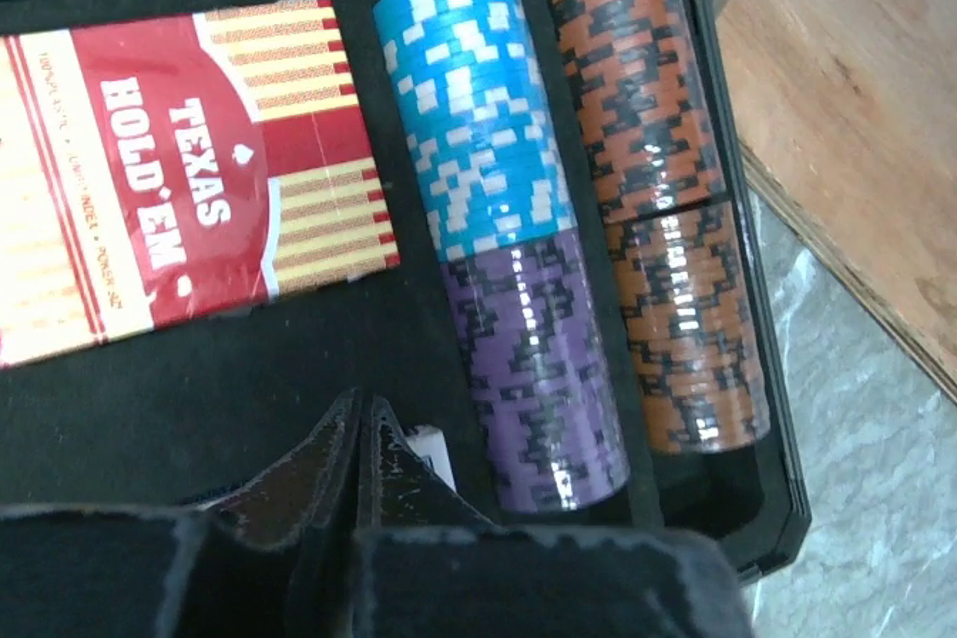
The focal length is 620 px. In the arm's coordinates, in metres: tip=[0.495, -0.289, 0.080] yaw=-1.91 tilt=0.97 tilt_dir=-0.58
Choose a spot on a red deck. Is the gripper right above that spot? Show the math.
Red deck: at (144, 175)
Where the gripper would land: (364, 407)
Offset right in the picture ≈ -0.051 m
Offset up in the picture ≈ 0.050 m
Picture right, in the arm's axes = (cos(yaw), sin(yaw)) = (cos(-1.91), sin(-1.91)) = (-0.333, -0.943)
Picture up, in the arm's axes = (-sin(yaw), cos(yaw)) = (0.943, -0.333)
Move = offset right × picture right + offset up × picture up = -0.051 × (-0.333, -0.943) + 0.050 × (0.943, -0.333) = (0.064, 0.031) m
Goal = tip + move = (0.495, -0.289) + (0.064, 0.031) = (0.559, -0.258) m
Length of the move = √(0.064² + 0.031²) = 0.071 m
Lined up (within 0.02 m)? 0.071 ≥ 0.02, so no
